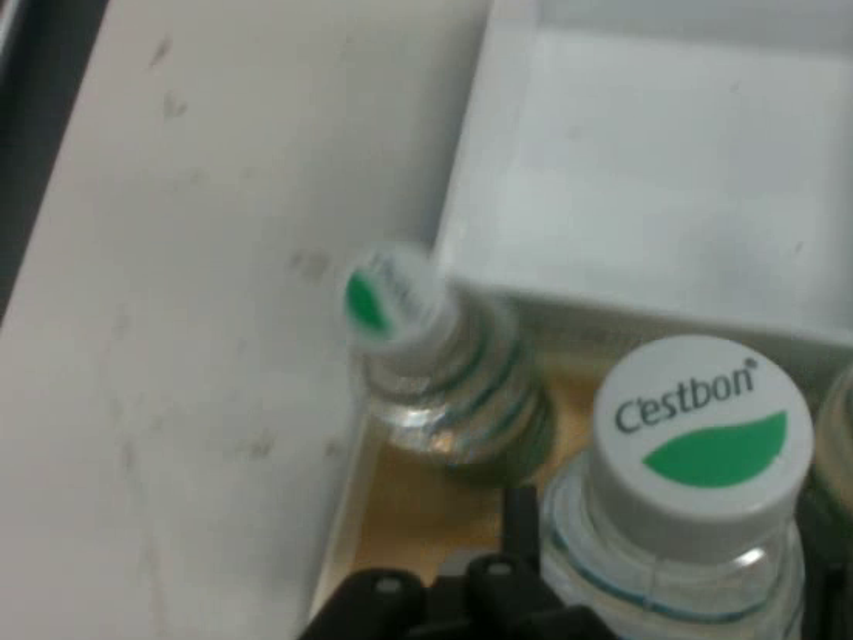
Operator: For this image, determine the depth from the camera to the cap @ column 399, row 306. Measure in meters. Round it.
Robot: Seen from the camera, the cap @ column 399, row 306 lies at a depth of 0.24 m.
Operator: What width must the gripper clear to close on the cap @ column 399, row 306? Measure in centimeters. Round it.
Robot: The breadth of the cap @ column 399, row 306 is about 3 cm.
